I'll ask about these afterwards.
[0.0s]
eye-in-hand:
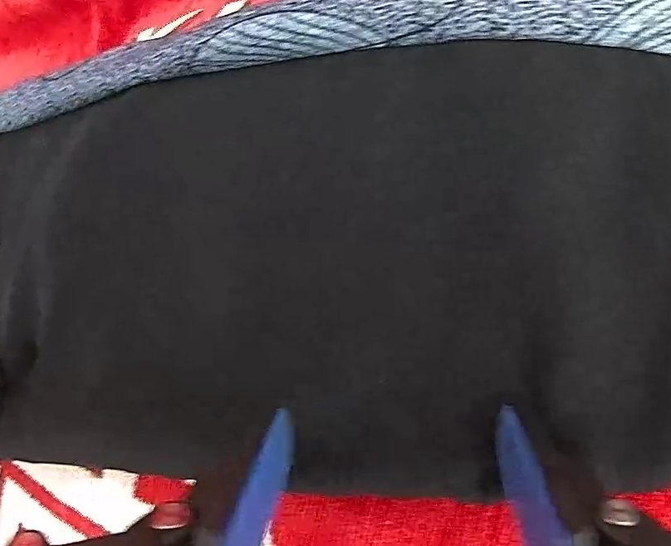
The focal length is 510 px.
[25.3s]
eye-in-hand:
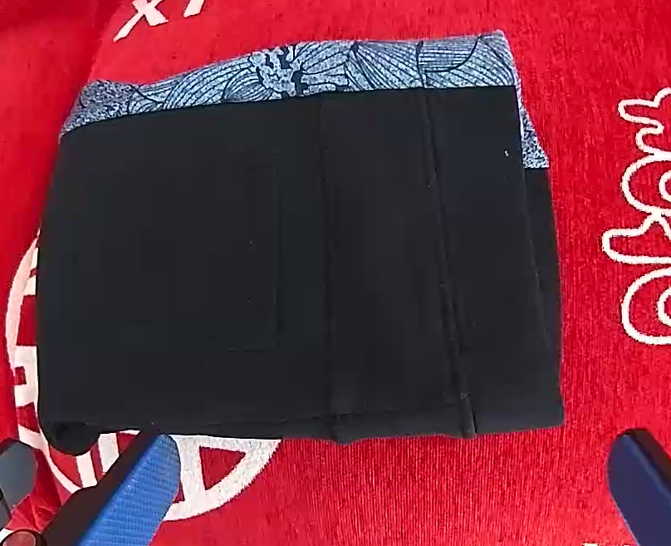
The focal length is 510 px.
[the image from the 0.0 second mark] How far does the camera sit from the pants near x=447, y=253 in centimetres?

about 14.2 cm

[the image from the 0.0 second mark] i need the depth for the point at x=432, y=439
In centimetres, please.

about 12.5 cm

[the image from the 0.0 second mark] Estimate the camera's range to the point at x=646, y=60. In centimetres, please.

about 14.2 cm

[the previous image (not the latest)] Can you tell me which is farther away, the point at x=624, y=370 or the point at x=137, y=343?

the point at x=137, y=343

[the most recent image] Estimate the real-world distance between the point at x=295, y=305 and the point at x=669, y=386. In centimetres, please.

about 21.0 cm

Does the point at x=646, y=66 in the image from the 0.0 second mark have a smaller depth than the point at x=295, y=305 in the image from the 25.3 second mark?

yes

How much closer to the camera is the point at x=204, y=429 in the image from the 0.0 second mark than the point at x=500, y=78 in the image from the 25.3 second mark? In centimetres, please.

7.1 cm

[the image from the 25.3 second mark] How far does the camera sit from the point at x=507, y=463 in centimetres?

about 25.5 cm

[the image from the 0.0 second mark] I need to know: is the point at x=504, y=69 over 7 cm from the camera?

yes

